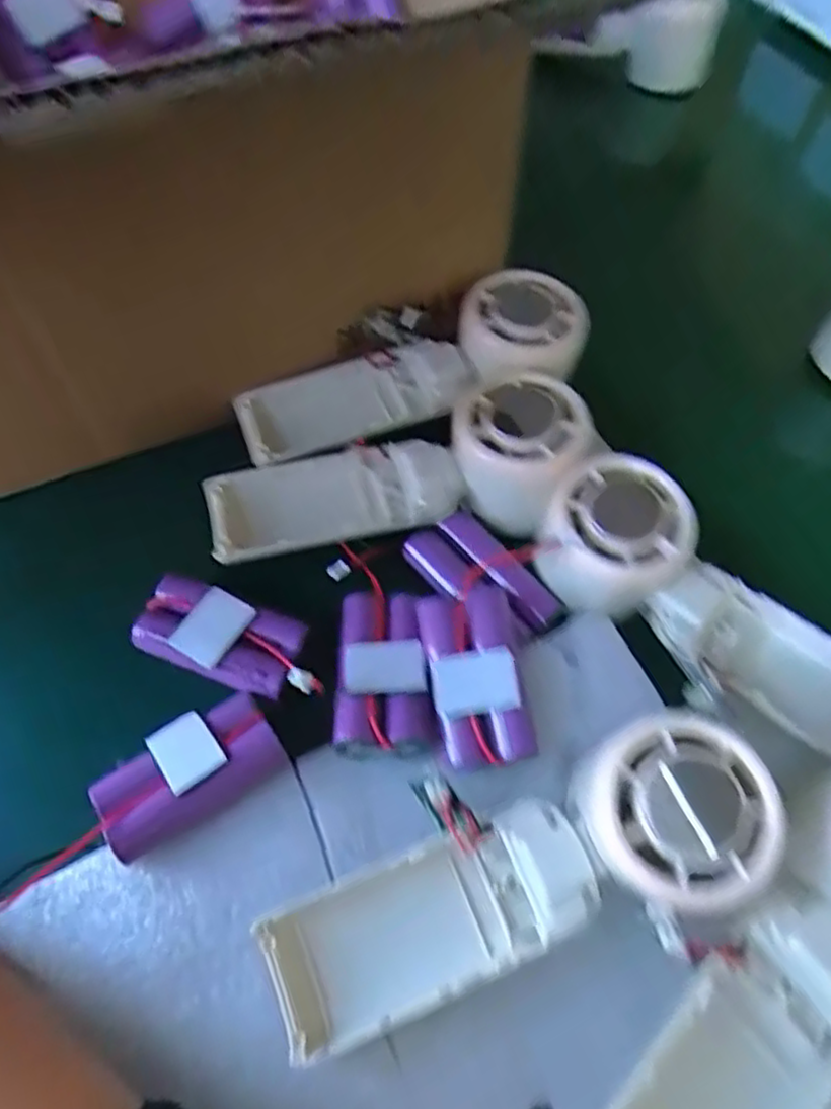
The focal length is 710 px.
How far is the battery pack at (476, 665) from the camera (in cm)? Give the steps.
Opposite edges: (474, 587), (509, 763)
Real size ~ 6.9 cm
Apparent size = sqrt((509 - 474)**2 + (763 - 587)**2) = 179 px
Depth = focal length * real size / apparent size = 710 * 6.9 / 179 = 27.4 cm
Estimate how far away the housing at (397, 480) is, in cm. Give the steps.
Opposite edges: (214, 558), (595, 431)
Real size ~ 17.6 cm
Apparent size = sqrt((595 - 214)**2 + (558 - 431)**2) = 402 px
Depth = focal length * real size / apparent size = 710 * 17.6 / 402 = 31.1 cm
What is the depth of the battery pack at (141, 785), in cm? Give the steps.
Opposite edges: (102, 833), (272, 728)
Real size ~ 7.3 cm
Apparent size = sqrt((272 - 102)**2 + (833 - 728)**2) = 200 px
Depth = focal length * real size / apparent size = 710 * 7.3 / 200 = 25.9 cm
